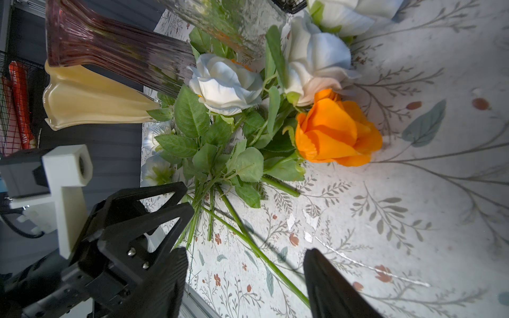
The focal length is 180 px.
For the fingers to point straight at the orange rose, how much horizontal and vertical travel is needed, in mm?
Right by 64 mm, up by 43 mm

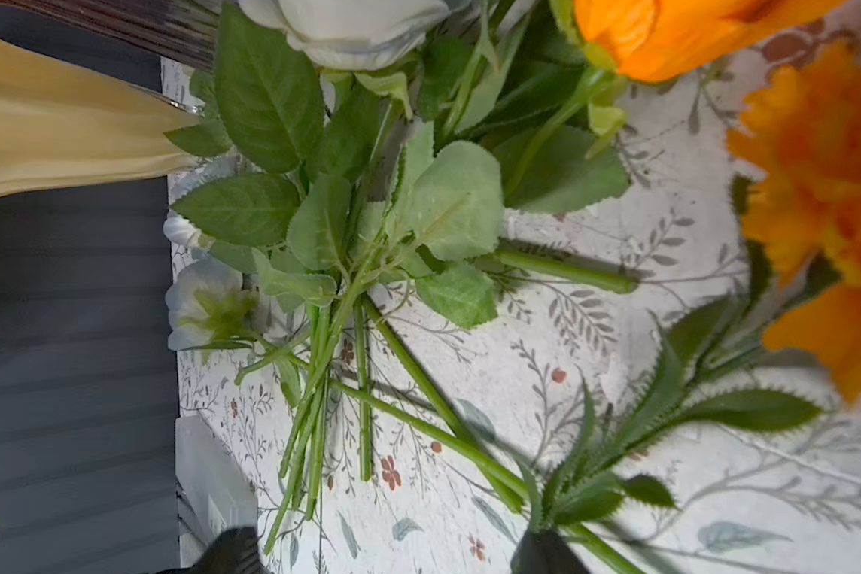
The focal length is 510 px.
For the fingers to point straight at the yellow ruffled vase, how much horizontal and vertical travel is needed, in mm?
Left by 274 mm, up by 12 mm

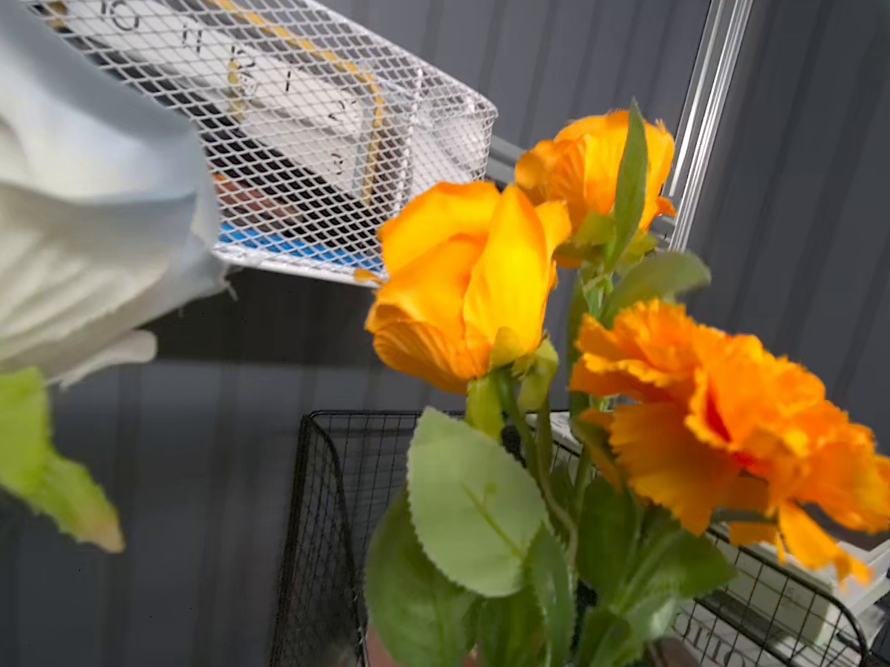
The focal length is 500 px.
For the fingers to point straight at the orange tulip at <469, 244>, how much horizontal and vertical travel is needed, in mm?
Left by 7 mm, up by 56 mm

